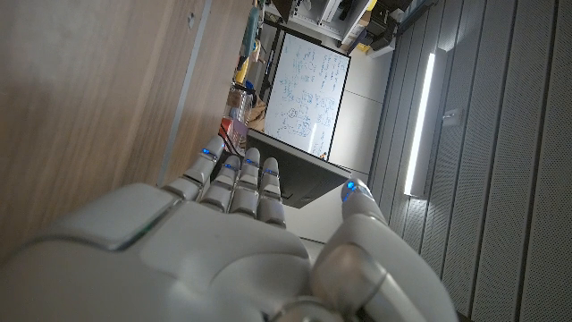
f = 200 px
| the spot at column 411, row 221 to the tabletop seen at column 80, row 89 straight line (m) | 2.12 |
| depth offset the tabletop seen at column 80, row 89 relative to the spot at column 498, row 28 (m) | -1.33 |
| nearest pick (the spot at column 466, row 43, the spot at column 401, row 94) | spot at column 466, row 43 |
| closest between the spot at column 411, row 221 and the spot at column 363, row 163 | spot at column 411, row 221 |
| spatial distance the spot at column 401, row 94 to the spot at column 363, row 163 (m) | 0.83 |
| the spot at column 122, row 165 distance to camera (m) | 0.18 |
